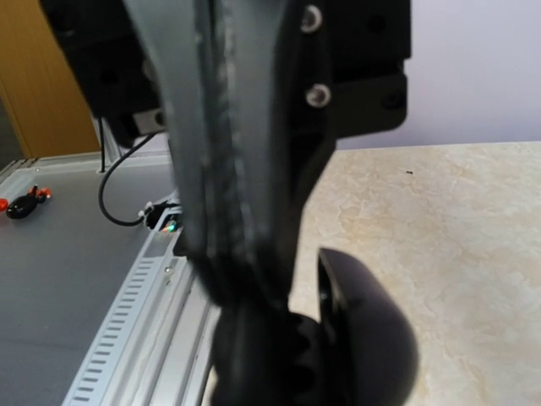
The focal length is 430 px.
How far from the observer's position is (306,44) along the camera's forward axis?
103 millimetres

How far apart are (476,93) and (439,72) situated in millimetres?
77

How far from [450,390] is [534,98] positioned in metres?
0.563

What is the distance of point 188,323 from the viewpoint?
0.427 m

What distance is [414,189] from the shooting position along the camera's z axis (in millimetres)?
581

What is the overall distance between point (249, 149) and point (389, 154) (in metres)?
0.648

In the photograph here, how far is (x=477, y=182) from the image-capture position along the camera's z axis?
573mm

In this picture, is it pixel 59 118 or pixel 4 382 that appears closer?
pixel 4 382

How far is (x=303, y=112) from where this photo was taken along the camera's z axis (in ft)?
0.365

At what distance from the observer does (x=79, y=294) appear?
48.5 cm

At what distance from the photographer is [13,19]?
1.203 meters

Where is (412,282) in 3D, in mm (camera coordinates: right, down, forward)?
(153, 83, 433)

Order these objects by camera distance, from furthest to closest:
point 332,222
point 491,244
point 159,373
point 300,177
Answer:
point 332,222, point 491,244, point 159,373, point 300,177

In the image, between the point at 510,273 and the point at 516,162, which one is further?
the point at 516,162

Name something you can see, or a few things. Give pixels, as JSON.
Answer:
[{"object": "black pebble-shaped charging case", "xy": [372, 339]}]

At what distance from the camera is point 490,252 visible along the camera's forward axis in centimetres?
45.0

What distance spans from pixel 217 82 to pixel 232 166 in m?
0.016

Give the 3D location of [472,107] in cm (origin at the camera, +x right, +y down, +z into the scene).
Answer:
(35.2, -16.2, 68.3)
